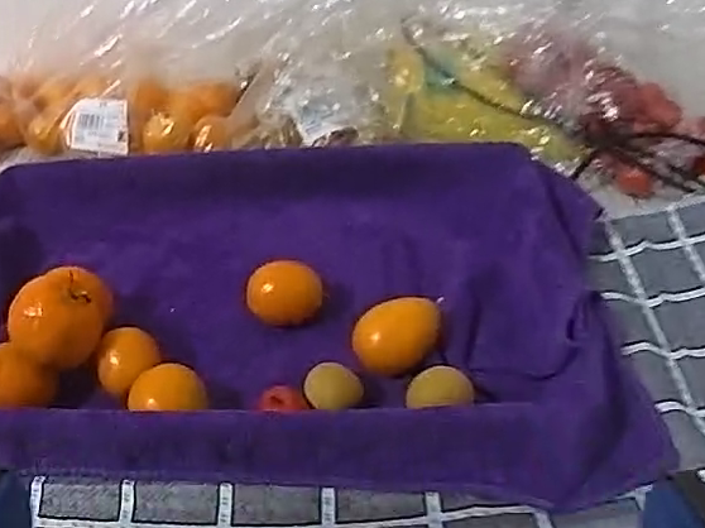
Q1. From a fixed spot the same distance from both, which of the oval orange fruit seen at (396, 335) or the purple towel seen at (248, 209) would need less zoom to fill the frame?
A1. the purple towel

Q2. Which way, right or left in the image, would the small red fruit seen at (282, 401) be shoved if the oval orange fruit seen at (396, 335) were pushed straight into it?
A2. left

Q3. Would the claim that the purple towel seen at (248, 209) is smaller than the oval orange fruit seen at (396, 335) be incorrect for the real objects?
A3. yes

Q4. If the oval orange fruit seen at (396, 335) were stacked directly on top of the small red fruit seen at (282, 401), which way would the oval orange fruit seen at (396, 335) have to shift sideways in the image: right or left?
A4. left

